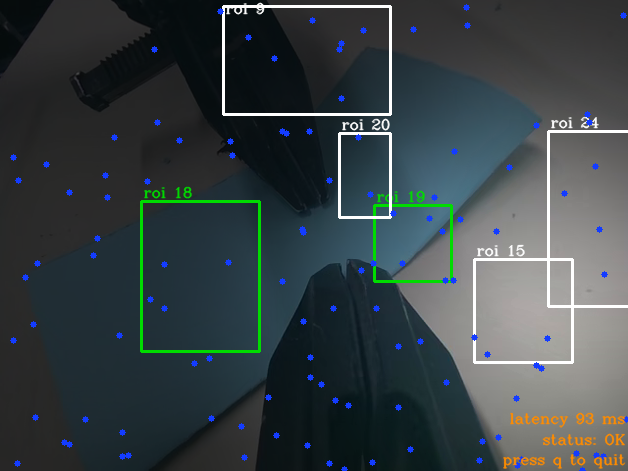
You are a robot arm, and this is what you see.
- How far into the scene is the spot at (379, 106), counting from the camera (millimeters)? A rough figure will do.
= 132
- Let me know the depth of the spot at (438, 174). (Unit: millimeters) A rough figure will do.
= 113
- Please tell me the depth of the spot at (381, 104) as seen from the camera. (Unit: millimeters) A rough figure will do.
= 132
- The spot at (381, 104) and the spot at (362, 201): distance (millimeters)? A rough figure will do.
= 39
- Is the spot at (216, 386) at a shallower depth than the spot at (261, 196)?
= Yes.
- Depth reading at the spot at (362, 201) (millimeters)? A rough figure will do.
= 117
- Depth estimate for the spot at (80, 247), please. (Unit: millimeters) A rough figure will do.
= 131
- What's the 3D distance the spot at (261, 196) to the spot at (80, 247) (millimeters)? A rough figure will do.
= 65
